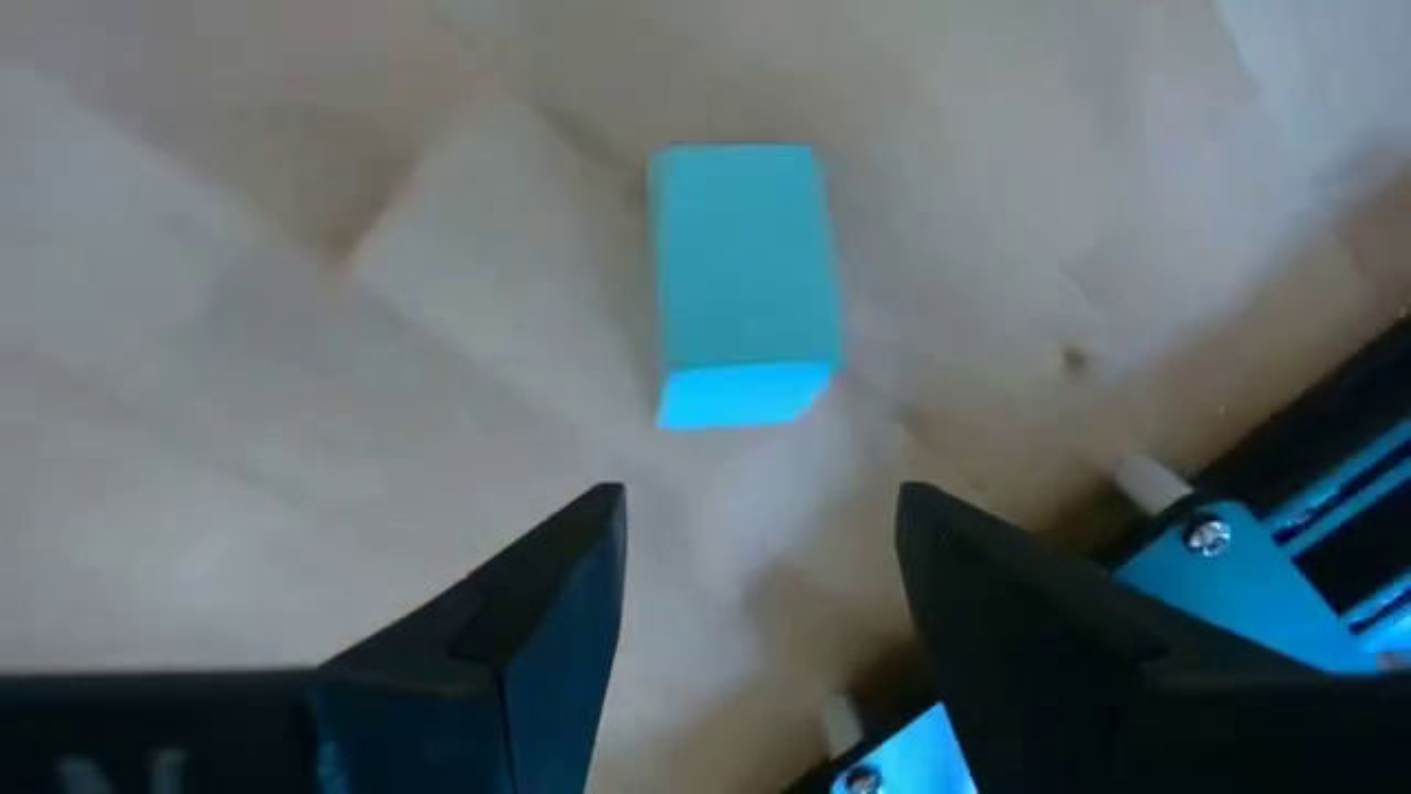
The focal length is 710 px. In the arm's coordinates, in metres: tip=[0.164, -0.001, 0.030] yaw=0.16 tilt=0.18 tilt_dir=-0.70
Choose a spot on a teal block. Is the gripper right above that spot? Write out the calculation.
Teal block: pixel (744, 283)
Spot straight below the gripper: (729, 372)
Gap right in the picture ≈ -0.001 m
Gap up in the picture ≈ 0.027 m
Picture right, in the arm's axes = (cos(yaw), sin(yaw)) = (cos(0.16), sin(0.16)) = (0.987, 0.159)
Picture up, in the arm's axes = (-sin(yaw), cos(yaw)) = (-0.159, 0.987)
Move = gap right × picture right + gap up × picture up = -0.001 × (0.987, 0.159) + 0.027 × (-0.159, 0.987) = (-0.005, 0.026) m
New position = tip + move = (0.164, -0.001) + (-0.005, 0.026) = (0.159, 0.025) m
Distance to move = √((-0.005)² + 0.026²) = 0.026 m
Lined up (within 0.02 m)? 0.026 ≥ 0.02, so no
